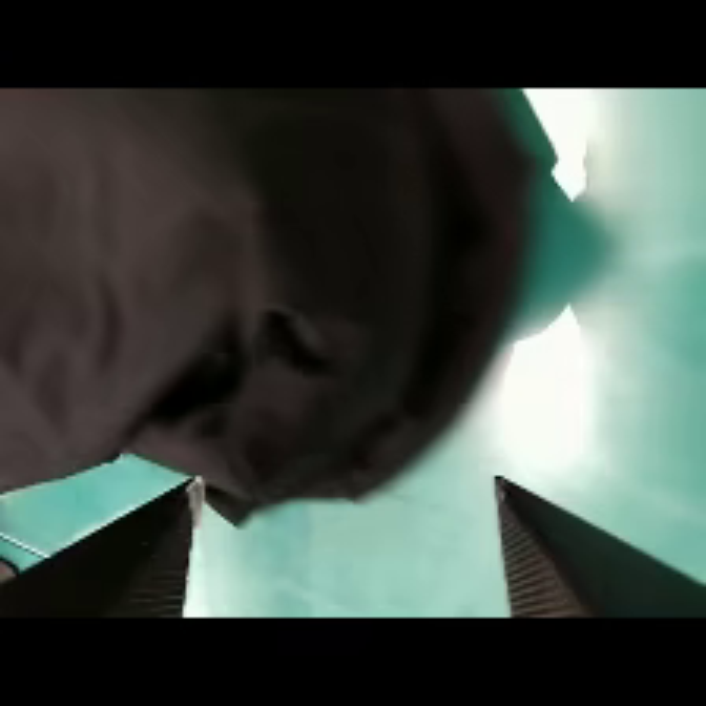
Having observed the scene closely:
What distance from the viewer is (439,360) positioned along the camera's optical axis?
0.880ft

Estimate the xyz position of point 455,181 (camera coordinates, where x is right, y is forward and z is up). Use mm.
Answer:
(50, 243, 71)

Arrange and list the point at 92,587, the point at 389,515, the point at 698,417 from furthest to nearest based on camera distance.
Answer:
the point at 389,515 > the point at 698,417 > the point at 92,587

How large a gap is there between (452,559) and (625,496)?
7.9 centimetres

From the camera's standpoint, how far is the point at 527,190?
0.789 ft

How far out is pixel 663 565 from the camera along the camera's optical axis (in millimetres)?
116

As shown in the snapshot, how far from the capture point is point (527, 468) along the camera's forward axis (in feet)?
0.887

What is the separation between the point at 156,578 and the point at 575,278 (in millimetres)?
172

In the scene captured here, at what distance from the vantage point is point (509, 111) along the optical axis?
0.767 feet

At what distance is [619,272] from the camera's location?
0.759ft

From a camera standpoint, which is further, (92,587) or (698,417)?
(698,417)

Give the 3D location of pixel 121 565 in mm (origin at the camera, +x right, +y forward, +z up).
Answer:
(-32, 123, -30)

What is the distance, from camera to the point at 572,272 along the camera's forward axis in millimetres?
240

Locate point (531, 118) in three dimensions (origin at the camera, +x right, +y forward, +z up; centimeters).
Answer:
(7.2, 23.3, 8.8)

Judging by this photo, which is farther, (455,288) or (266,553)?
(266,553)

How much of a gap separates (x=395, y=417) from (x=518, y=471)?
50 millimetres

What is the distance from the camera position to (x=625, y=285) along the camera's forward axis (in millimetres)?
232

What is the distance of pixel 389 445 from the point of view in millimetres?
293

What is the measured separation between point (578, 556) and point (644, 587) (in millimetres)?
13

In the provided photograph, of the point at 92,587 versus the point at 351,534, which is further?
the point at 351,534

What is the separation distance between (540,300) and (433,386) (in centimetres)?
5.0

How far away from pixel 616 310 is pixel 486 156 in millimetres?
66

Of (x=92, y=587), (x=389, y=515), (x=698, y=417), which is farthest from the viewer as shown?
(x=389, y=515)
